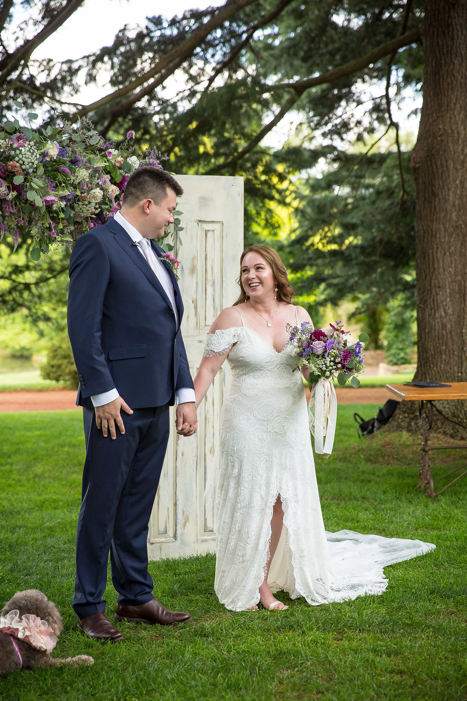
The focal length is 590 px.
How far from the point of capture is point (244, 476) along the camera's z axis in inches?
134

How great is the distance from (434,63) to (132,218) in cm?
658

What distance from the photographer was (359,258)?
12383 mm

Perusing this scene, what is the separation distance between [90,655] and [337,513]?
302cm

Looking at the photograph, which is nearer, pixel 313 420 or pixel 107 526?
pixel 107 526

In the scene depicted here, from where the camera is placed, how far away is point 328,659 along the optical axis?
2.69 meters

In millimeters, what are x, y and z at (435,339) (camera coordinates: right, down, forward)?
(2691, -148, 7812)

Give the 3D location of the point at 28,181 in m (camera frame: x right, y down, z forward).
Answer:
(-1.09, -0.90, 3.12)

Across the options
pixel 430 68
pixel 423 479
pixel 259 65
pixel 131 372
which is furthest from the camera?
pixel 259 65

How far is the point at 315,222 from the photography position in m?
12.6

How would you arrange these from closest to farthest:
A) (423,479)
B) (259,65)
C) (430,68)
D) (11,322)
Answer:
(423,479) → (430,68) → (259,65) → (11,322)

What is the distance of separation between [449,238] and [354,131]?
4404 millimetres

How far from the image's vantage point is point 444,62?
774cm

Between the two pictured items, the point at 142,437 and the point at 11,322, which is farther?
the point at 11,322

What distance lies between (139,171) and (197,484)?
7.79 feet

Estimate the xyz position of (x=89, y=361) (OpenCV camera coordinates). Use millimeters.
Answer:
(-652, 50, 2650)

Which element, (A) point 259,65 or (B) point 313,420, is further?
(A) point 259,65

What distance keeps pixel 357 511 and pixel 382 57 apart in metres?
6.58

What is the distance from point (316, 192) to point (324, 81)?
4.45m

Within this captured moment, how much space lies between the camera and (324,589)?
11.3 ft

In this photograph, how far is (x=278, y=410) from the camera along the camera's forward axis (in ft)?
11.4

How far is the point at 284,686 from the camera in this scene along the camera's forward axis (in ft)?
8.14

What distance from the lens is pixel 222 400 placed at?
4.44 metres
